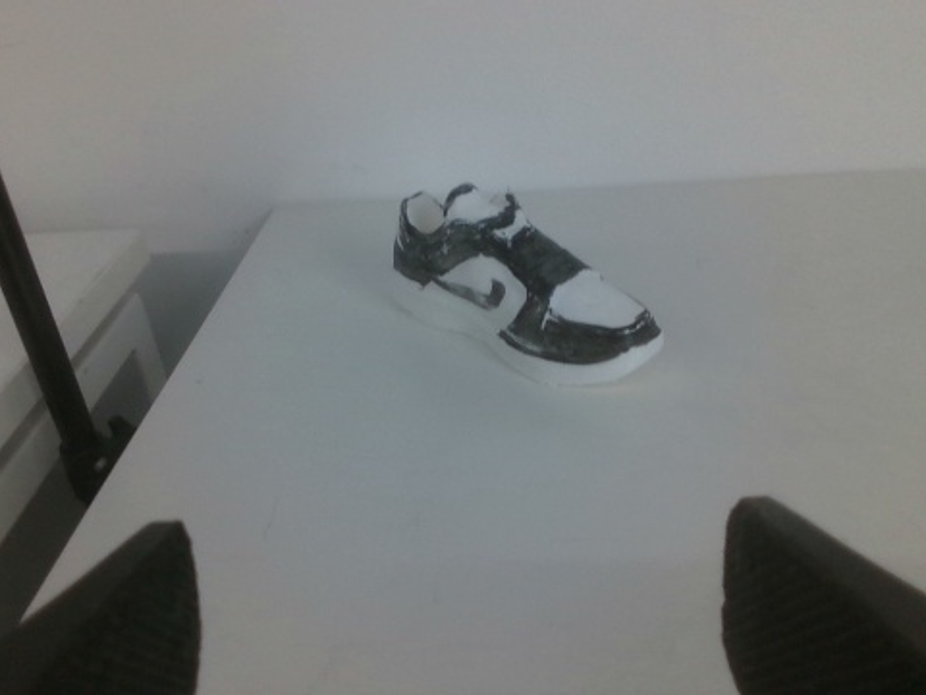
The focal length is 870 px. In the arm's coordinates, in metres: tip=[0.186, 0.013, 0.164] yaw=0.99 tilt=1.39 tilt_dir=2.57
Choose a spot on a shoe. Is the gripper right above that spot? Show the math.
Shoe: pixel (521, 288)
Going straight down, the gripper lands: below the image
Error right in the image ≈ 0.031 m
Error up in the image ≈ 0.292 m
Image right, in the arm's axes = (cos(yaw), sin(yaw)) = (cos(0.99), sin(0.99)) = (0.549, 0.836)
Image up, in the arm's axes = (-sin(yaw), cos(yaw)) = (-0.836, 0.549)
Move = error right × image right + error up × image up = 0.031 × (0.549, 0.836) + 0.292 × (-0.836, 0.549) = (-0.227, 0.186) m
Goal = tip + move = (0.186, 0.013) + (-0.227, 0.186) = (-0.041, 0.199) m
Distance to move = √((-0.227)² + 0.186²) = 0.293 m
Lined up (within 0.02 m)? 0.293 ≥ 0.02, so no
